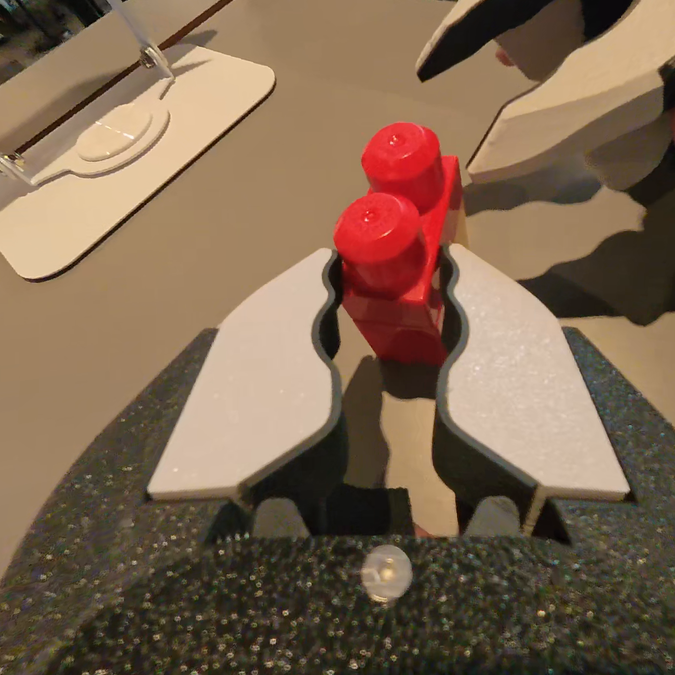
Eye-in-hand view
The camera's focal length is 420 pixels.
The range from the camera to point <452, 436> is 3.0 inches.
From the lens, point <390, 486> is about 6.3 inches away.
The distance from the camera to point <398, 378> exceeds that to point <516, 306> by 3.1 inches.
Measured from the camera, the farther of point <458, 573> and point <217, 216> is point <217, 216>.
Measured from the camera, point <617, 154> is 4.7 inches away.
Between point <390, 486> and point <452, 436>, the distance is 3.7 inches.
